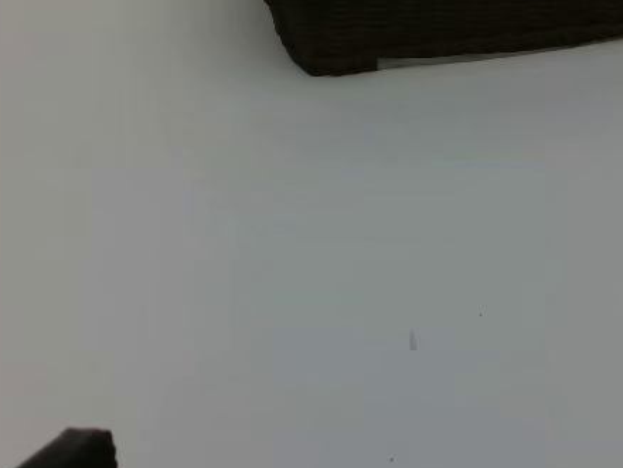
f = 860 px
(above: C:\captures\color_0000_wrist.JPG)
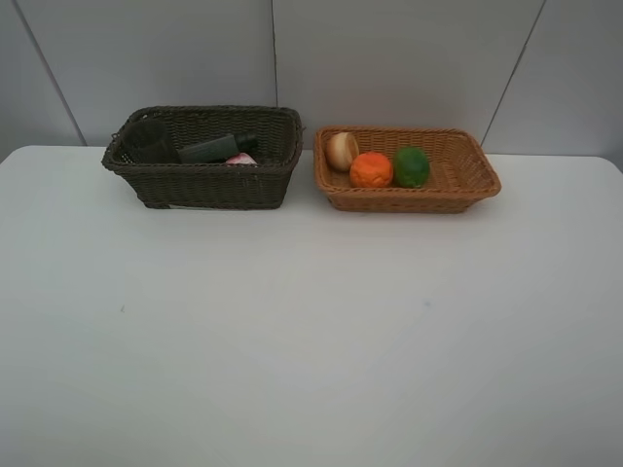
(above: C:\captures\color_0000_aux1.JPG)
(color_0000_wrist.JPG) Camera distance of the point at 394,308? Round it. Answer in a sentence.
The point at 394,308 sits about 44 centimeters away.
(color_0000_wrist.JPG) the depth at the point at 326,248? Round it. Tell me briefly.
Roughly 47 centimeters from the viewpoint.
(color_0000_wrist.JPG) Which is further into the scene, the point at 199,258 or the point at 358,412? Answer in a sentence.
The point at 199,258 lies farther out.
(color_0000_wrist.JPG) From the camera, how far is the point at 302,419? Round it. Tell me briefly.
About 41 centimeters.
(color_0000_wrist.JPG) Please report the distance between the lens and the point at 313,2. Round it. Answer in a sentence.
That's 50 centimeters.
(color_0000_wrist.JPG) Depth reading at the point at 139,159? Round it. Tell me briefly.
Maybe 52 centimeters.
